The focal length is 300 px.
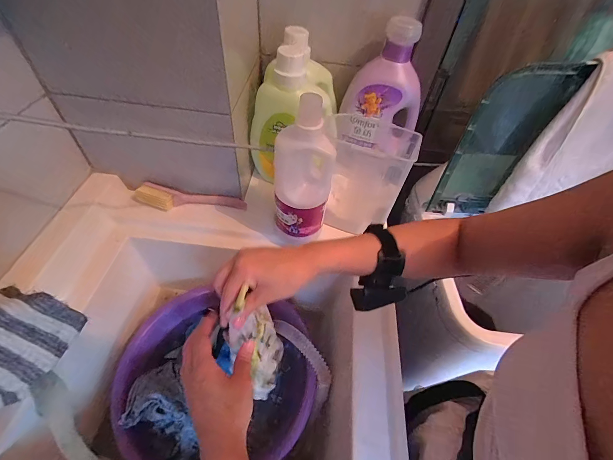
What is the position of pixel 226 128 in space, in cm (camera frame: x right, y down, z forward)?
(-13.9, -17.6, 52.3)

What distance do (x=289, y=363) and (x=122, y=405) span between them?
11.24 inches

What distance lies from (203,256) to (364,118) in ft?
1.457

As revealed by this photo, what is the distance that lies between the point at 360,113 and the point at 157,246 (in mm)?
504

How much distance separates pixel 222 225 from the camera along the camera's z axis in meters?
0.621

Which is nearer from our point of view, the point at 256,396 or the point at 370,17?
the point at 256,396

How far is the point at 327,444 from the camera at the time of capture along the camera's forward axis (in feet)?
1.746

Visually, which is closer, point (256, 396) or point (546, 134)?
point (256, 396)

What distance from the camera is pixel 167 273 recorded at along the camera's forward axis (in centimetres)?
66.9

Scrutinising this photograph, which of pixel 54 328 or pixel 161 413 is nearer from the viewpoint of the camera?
pixel 54 328

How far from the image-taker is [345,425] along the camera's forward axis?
55.7cm

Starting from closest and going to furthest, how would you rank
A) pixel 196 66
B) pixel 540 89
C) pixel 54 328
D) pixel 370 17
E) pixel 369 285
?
pixel 54 328 < pixel 369 285 < pixel 196 66 < pixel 540 89 < pixel 370 17

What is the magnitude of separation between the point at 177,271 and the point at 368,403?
1.526 ft

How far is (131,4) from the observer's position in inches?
15.77

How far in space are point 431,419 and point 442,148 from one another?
2.462 feet

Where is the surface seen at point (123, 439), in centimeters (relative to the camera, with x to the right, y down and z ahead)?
(-27.9, 31.8, 45.7)

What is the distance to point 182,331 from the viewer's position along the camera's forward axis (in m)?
0.613

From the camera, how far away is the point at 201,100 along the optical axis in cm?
49.1

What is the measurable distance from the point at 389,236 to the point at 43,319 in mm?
347

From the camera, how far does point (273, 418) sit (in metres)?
0.532

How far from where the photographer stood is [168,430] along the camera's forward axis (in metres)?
0.469

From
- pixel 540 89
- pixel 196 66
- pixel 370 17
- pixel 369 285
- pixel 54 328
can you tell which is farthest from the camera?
pixel 370 17

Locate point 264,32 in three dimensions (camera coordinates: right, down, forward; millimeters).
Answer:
(-88, -411, 627)
